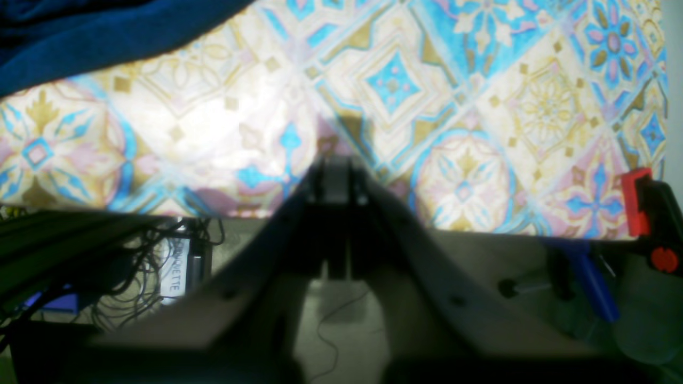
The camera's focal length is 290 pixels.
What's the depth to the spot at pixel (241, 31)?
Approx. 16.4 cm
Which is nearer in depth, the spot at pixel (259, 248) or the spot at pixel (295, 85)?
The spot at pixel (259, 248)
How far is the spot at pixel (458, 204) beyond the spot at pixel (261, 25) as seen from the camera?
Approx. 4.4 cm
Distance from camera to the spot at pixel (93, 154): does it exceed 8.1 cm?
Yes
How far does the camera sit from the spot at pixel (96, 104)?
Approx. 14.9 cm
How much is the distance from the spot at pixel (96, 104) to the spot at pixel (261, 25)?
Approx. 9.6 cm
